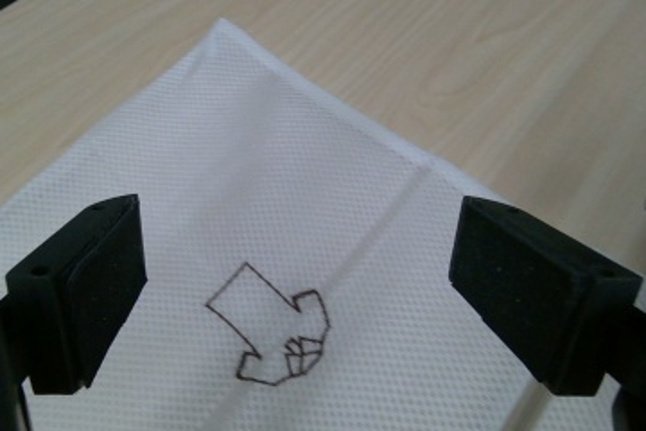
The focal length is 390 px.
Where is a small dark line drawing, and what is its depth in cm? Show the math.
Location: (273, 327)
Opposite edges: (248, 263), (296, 375)
Size in pixels = sqrt((296 - 248)^2 + (375 - 263)^2) = 122 px
Actual size ≈ 6.7 cm
Distance from the camera = focal length * actual size / size in pixels = 390 * 6.7 / 122 = 21.4 cm
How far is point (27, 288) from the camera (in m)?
0.065
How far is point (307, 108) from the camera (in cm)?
28.2
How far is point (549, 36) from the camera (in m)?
0.310
